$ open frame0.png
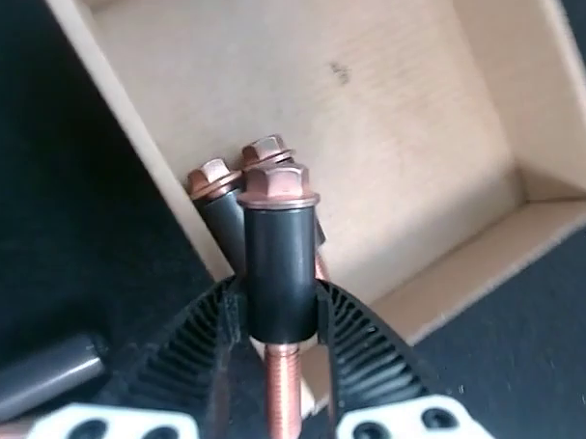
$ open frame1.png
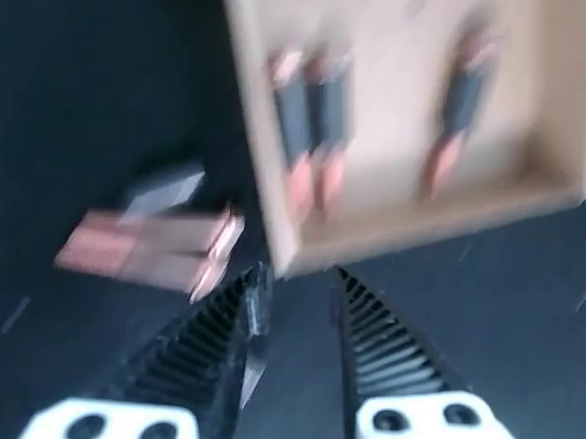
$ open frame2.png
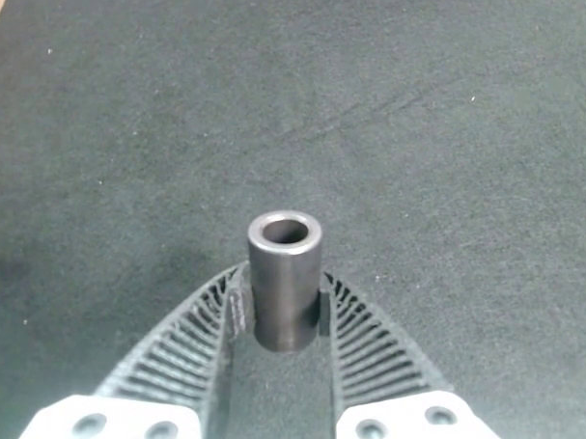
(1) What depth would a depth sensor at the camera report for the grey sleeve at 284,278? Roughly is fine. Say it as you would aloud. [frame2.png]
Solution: Eleven centimetres.
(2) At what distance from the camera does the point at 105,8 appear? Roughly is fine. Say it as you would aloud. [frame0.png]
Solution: Seventeen centimetres.
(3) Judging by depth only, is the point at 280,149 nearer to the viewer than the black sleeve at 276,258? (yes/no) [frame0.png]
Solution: No.
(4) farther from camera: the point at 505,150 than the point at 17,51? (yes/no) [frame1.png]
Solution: Yes.
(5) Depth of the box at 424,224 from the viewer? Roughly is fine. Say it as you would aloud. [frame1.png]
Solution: Twenty-three centimetres.
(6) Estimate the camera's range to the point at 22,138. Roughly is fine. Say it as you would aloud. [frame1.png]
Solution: Twenty-one centimetres.
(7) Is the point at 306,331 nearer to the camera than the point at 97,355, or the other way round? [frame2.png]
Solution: The point at 306,331.
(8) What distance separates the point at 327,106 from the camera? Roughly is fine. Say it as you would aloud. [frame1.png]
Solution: Twenty-one centimetres.
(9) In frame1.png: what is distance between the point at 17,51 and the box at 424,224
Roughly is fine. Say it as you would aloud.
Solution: Twenty-one centimetres.
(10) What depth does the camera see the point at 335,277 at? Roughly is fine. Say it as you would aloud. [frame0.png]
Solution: Twenty centimetres.
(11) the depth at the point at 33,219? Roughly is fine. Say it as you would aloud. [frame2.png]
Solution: Nineteen centimetres.
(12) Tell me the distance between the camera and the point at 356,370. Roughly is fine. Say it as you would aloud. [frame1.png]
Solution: Nine centimetres.
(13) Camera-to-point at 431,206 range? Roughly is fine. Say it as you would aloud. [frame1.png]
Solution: Twenty-four centimetres.
